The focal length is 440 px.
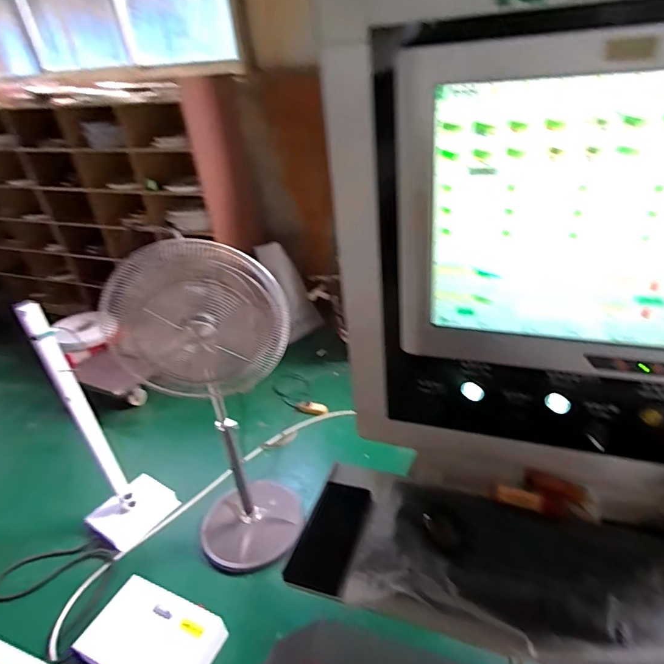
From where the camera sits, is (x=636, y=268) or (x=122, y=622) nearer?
(x=636, y=268)

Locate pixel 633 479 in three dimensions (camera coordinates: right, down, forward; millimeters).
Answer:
(409, 200, 555)

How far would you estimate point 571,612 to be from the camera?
0.455m

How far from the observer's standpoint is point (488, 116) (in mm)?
441

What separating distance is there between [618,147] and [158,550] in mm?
2057

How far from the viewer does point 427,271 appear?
544mm

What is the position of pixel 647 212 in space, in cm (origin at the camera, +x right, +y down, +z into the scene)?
(31.5, -11.9, 42.2)

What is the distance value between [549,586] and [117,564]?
6.146ft

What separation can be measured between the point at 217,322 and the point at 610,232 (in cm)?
104.6

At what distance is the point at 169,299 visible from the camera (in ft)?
4.042

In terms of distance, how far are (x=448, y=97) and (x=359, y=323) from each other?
294mm

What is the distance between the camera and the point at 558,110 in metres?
0.413

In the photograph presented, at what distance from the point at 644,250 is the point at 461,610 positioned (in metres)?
0.444

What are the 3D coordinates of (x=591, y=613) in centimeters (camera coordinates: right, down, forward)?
(28.9, 31.4, 45.3)

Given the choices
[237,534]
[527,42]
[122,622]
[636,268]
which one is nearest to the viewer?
[527,42]

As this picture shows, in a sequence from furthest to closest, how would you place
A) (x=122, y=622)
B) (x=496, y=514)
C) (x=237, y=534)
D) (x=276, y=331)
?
(x=237, y=534) → (x=122, y=622) → (x=276, y=331) → (x=496, y=514)

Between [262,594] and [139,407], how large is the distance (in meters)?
1.410

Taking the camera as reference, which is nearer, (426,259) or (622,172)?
(622,172)

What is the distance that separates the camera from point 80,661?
4.804 ft

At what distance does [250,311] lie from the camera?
1273mm

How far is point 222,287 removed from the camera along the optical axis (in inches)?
50.10

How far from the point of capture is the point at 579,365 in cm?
51.5

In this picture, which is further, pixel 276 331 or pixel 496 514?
pixel 276 331
